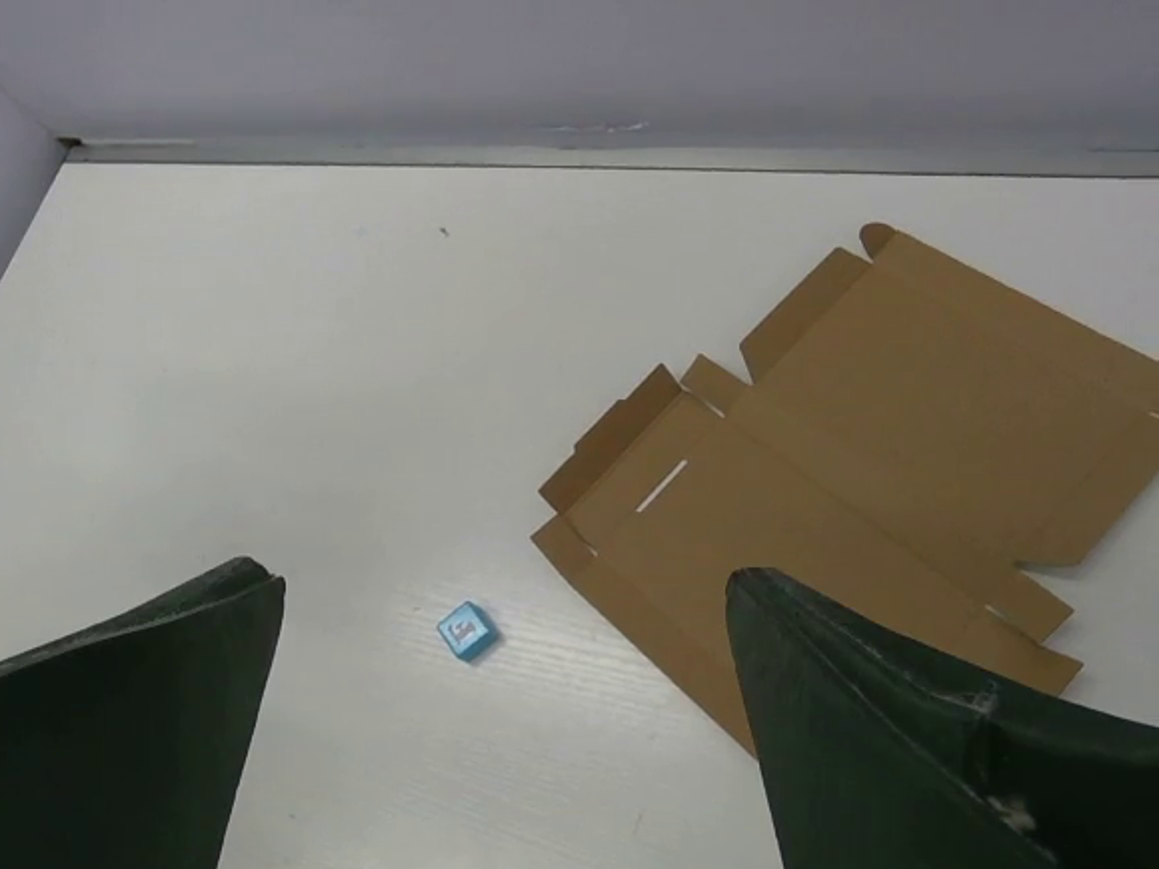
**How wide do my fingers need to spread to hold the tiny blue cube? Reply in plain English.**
Approximately 3.3 cm.

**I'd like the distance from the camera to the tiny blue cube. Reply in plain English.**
It's 53.0 cm away.

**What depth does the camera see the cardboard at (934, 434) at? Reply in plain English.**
50.2 cm from the camera.

